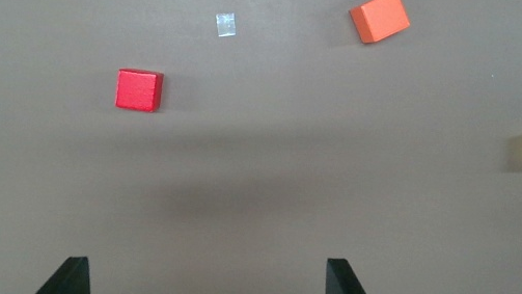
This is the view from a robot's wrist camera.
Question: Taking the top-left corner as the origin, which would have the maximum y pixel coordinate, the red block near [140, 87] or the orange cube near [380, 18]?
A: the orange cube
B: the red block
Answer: B: the red block

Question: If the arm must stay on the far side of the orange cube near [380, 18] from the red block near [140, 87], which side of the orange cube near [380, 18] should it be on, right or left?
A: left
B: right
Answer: B: right

